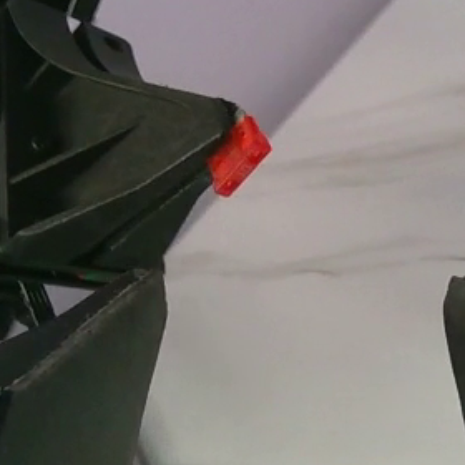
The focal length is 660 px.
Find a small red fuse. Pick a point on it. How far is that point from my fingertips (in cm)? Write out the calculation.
Where the fingertips would meet: at (292, 287), depth: about 14.9 cm
Small red fuse: at (239, 158), depth: about 16.3 cm
Ahead = object depth - fingertip depth = 16.3 - 14.9 = 1.4 cm
Right of the fingertips: about -1.4 cm
Down from the fingertips: about -3.0 cm
Straight-line distance = sqrt(ahead^2 + right^2 + down^2) = sqrt(1.4^2 + (-1.4)^2 + (-3.0)^2) = 3.6 cm
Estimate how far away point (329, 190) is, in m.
0.619
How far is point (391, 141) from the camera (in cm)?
60.6
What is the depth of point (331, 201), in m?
0.605
